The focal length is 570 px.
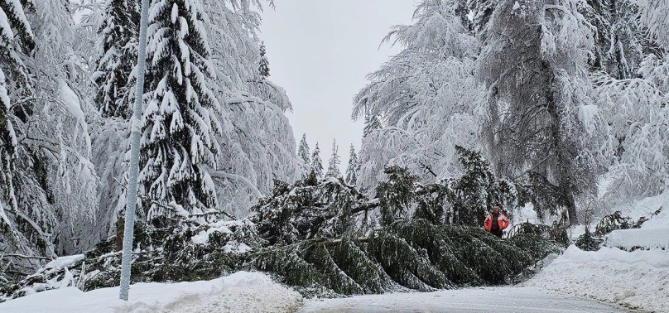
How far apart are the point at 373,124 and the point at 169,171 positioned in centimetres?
2726

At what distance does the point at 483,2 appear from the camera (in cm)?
2223

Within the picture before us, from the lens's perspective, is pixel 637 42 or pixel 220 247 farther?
pixel 637 42

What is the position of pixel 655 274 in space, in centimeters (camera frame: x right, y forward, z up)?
(509, 869, -187)

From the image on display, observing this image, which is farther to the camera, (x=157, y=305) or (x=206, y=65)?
(x=206, y=65)

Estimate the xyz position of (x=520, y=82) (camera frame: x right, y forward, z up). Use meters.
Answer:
(6.10, 18.42, 2.42)

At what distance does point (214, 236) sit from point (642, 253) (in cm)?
806

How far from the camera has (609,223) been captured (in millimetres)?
16598

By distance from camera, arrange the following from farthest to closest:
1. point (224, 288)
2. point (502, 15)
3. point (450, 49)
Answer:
point (450, 49), point (502, 15), point (224, 288)

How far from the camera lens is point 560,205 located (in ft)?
58.4

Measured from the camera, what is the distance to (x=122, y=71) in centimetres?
1722

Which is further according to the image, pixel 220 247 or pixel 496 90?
pixel 496 90

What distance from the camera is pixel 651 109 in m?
19.6

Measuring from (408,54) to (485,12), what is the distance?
139 inches

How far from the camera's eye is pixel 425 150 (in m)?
22.6

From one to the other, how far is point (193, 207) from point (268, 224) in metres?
2.32

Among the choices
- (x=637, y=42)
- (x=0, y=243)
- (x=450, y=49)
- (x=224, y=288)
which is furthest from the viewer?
(x=637, y=42)

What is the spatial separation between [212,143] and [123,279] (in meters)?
8.93

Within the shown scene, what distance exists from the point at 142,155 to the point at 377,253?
6.77 meters

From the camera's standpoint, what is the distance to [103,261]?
1026 centimetres

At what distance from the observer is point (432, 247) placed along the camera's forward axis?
1225 centimetres

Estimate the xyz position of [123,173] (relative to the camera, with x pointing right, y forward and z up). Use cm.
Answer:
(-528, 1455, -44)

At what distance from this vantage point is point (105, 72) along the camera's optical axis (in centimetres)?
1774
